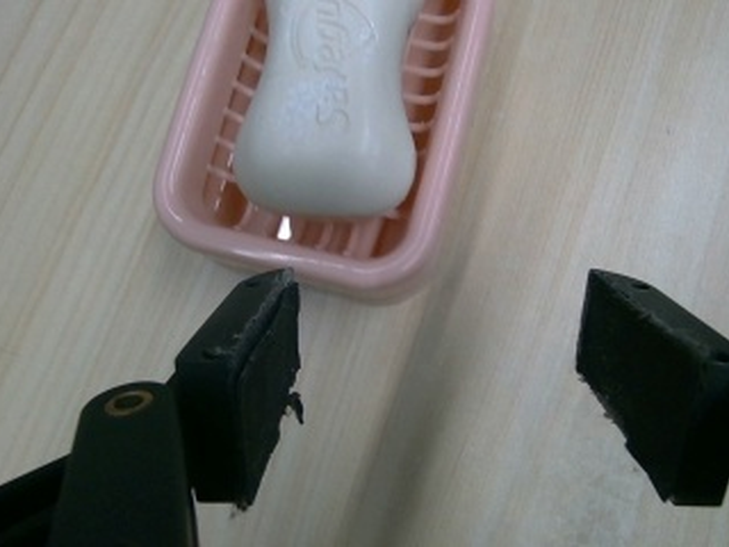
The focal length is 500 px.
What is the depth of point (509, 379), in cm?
16.2
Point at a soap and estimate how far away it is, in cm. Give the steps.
Pixel: (329, 112)
Opposite edges: (251, 103), (404, 110)
Apparent size = √((404 − 251)² + (110 − 103)²) = 153 px
True size ≈ 4.1 cm
Distance from the camera = focal length × true size ÷ apparent size = 500 × 4.1 ÷ 153 = 13.4 cm
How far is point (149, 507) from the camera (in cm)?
5.0
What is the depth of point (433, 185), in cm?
13.9
